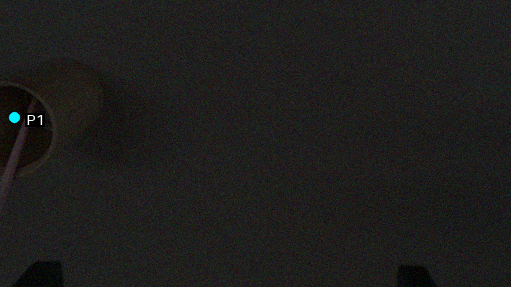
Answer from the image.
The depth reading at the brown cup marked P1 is 20.4 inches.
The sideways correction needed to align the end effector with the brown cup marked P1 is 8.8 inches left.
